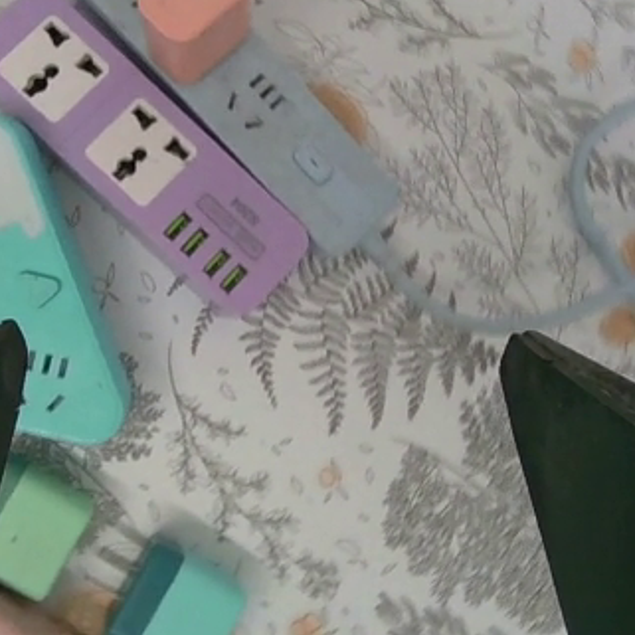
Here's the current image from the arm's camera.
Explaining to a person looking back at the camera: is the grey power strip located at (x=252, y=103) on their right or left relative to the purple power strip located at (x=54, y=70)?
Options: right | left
left
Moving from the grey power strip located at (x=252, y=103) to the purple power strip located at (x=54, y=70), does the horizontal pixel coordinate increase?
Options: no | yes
no
